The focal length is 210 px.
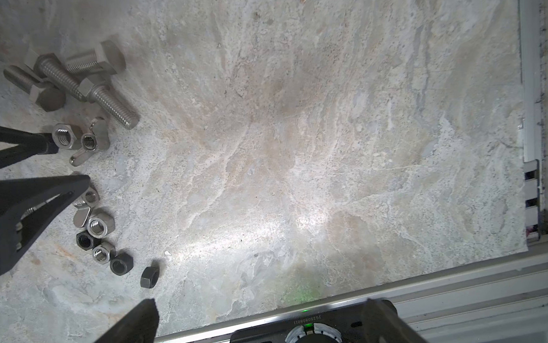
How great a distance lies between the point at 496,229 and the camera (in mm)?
236

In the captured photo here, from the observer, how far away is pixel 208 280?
240 millimetres

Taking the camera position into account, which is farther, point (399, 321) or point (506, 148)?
point (506, 148)

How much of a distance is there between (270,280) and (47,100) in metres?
0.290

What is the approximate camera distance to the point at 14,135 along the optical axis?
0.553ft

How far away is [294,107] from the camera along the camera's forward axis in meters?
0.217

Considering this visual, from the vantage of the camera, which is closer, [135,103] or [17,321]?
[135,103]

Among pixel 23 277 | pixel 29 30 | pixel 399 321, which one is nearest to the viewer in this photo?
pixel 399 321

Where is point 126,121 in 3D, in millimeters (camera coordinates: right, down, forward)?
(-147, -46, 205)

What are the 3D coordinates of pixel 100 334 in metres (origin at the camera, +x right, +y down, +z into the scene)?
(-0.233, 0.203, 0.248)

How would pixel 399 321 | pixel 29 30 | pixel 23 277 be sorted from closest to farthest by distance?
pixel 399 321, pixel 29 30, pixel 23 277

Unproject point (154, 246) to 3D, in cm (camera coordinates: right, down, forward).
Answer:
(-14.0, 8.2, 23.3)

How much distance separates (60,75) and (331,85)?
0.259 m

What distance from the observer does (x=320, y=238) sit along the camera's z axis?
23.5 centimetres

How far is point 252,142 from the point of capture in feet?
0.722

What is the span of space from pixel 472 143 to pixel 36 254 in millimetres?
501

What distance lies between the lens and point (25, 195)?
118mm

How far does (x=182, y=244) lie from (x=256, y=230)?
0.088 meters

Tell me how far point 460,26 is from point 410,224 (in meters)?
0.174

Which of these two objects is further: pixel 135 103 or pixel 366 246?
pixel 366 246

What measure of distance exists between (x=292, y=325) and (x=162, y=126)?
0.261 metres

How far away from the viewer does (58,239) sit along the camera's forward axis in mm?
230

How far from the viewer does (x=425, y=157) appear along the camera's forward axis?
225 millimetres
